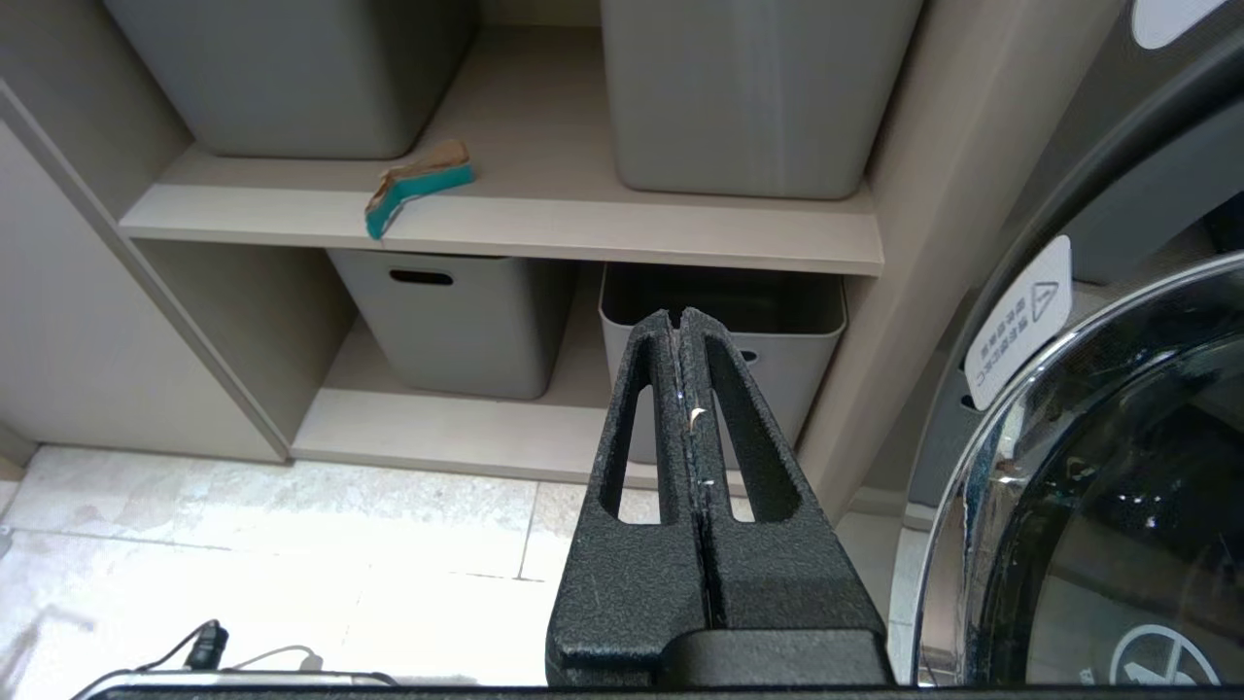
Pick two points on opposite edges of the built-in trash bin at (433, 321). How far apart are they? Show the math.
Real size ≈ 27.4 cm
Endpoints: (364, 317), (563, 331)
Apparent size = √((563 − 364)² + (331 − 317)²) = 199 px
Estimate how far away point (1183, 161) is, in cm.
23.8
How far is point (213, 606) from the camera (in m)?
0.808
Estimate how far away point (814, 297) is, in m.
0.730
